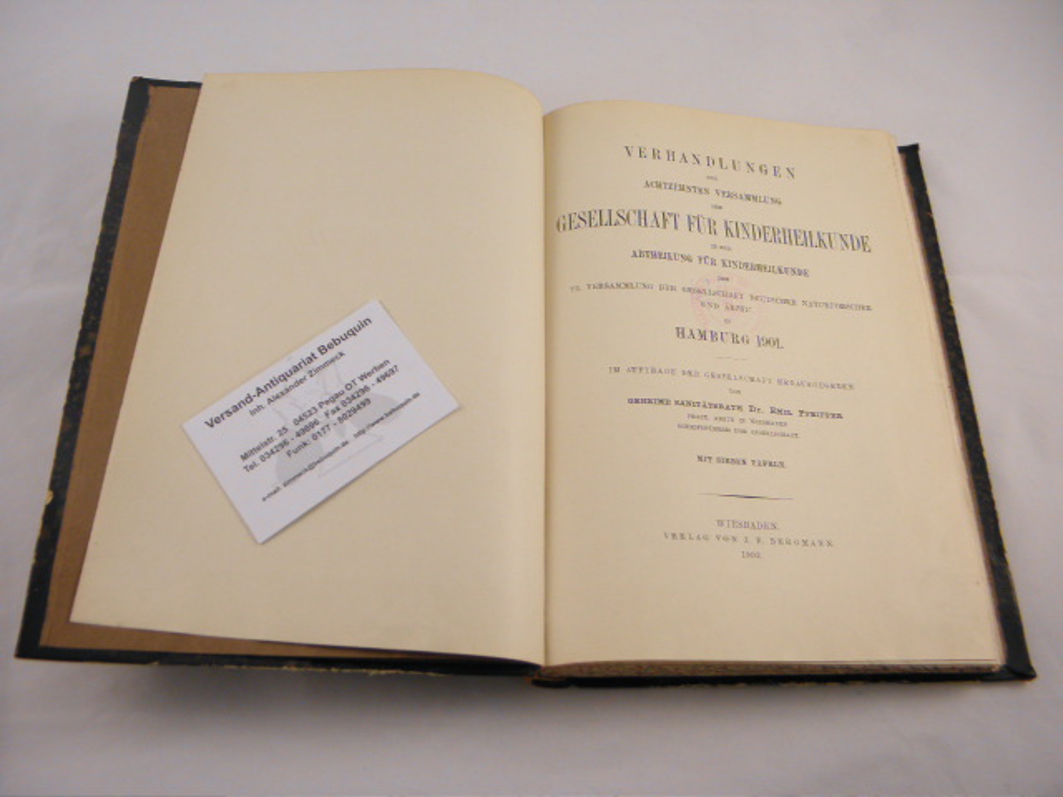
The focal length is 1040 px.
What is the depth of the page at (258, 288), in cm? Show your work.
Opposite edges: (307, 75), (307, 644)
Actual size: about 21.8 cm
Size in the image = 644 - 75 = 569 px
Distance = focal length * actual size / size in the image = 1040 * 21.8 / 569 = 39.8 cm
